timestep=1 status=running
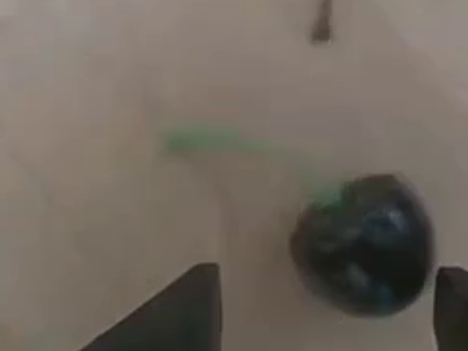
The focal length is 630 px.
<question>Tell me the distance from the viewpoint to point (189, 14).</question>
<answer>127 mm</answer>
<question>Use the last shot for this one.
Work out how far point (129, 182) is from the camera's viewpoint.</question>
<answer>127 mm</answer>
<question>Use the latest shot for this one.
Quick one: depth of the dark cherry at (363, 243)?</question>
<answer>115 mm</answer>
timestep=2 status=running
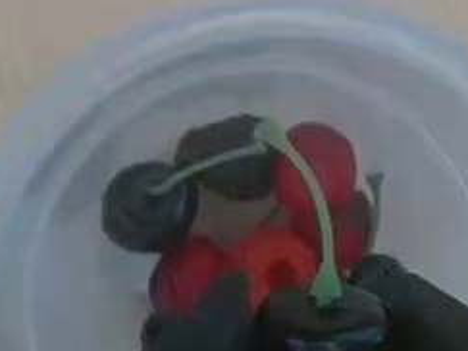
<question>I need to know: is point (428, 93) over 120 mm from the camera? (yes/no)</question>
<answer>Yes</answer>
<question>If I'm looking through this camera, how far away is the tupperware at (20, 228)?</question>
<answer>179 mm</answer>
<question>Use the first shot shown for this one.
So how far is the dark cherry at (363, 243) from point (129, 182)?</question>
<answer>48 mm</answer>
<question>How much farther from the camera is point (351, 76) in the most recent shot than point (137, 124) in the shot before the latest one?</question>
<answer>61 mm</answer>
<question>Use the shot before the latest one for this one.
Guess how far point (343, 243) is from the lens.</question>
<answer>115 mm</answer>
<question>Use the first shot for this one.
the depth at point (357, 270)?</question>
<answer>115 mm</answer>
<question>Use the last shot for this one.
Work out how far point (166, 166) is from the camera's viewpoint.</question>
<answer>164 mm</answer>
